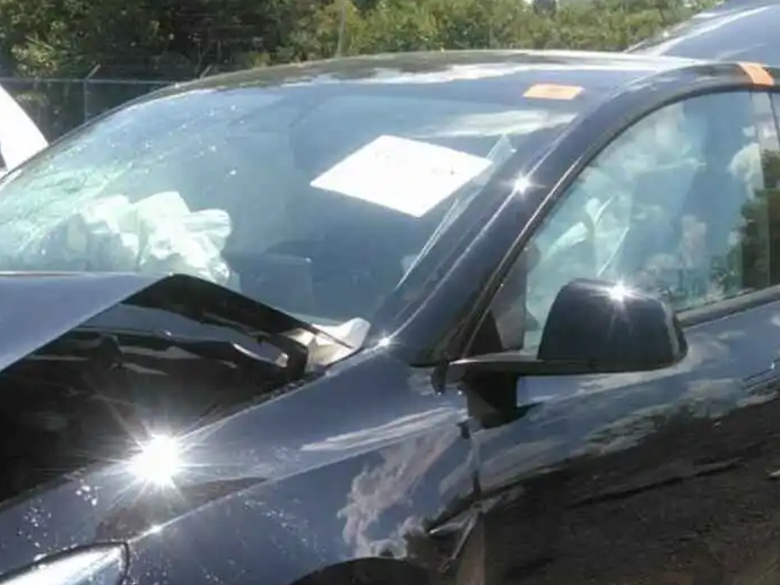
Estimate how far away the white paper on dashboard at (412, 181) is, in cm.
311.3
